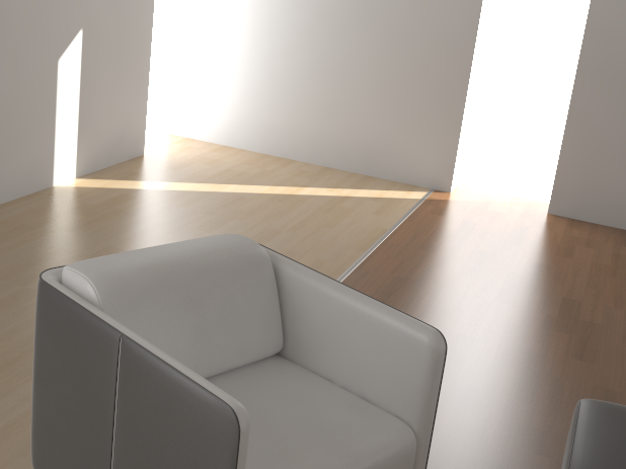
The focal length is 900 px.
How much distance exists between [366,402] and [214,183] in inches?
138

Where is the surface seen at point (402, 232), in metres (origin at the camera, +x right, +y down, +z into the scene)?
(0.55, -0.01, 5.44)

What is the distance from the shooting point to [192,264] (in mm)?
2657

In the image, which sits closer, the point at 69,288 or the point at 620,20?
the point at 69,288

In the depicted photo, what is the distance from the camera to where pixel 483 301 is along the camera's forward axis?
4.53m

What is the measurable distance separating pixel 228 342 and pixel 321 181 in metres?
3.69

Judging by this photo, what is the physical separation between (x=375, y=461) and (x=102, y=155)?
13.2ft

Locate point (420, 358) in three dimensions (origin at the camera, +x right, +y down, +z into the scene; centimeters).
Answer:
(30, 34, 249)

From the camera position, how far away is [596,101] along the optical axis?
5929mm

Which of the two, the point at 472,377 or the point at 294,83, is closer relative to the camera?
the point at 472,377

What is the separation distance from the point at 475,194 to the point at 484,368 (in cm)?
284

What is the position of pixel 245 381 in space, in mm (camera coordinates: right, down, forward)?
(-199, 435, 2696)

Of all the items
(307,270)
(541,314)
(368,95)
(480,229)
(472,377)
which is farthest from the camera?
(368,95)

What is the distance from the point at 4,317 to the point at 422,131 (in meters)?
3.52

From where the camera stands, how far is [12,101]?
4952mm

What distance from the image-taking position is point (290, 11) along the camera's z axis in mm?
6513

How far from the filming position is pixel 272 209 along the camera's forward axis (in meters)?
5.57

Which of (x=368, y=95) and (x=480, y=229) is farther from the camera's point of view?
(x=368, y=95)

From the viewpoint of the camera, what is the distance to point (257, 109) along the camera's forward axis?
681 cm

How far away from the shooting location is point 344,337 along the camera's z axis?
2694 millimetres

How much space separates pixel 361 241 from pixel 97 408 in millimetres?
2966

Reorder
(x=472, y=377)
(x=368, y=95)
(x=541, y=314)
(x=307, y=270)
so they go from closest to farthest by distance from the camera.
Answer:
(x=307, y=270) < (x=472, y=377) < (x=541, y=314) < (x=368, y=95)

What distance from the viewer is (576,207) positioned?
6161mm
